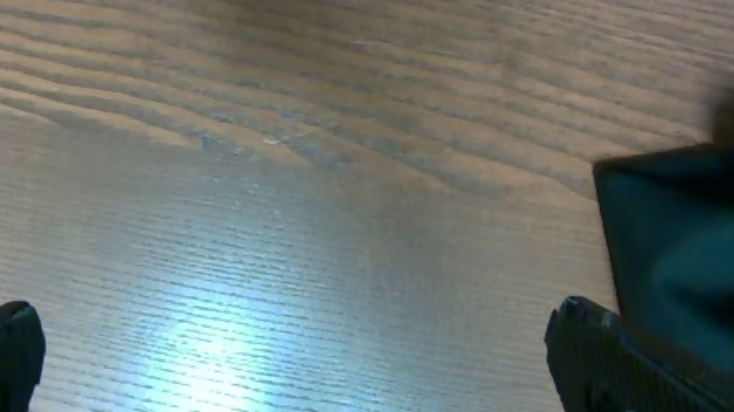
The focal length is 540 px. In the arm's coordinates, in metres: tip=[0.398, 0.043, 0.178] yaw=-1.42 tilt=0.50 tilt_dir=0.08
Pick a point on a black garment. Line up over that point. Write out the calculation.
Black garment: at (711, 209)
Going straight down, the gripper lands at: (282, 217)
Error right in the picture: about 0.205 m
Error up in the picture: about 0.007 m
Picture right, in the arm's axes = (cos(yaw), sin(yaw)) = (cos(-1.42), sin(-1.42)) = (0.150, -0.989)
Picture up, in the arm's axes = (-sin(yaw), cos(yaw)) = (0.989, 0.150)
Move = error right * picture right + error up * picture up = 0.205 * (0.150, -0.989) + 0.007 * (0.989, 0.150) = (0.038, -0.202) m
Goal = tip + move = (0.398, 0.043) + (0.038, -0.202) = (0.436, -0.159) m
Distance to move = sqrt(0.038^2 + (-0.202)^2) = 0.206 m
Lined up already (within 0.02 m)? 0.206 >= 0.02, so no
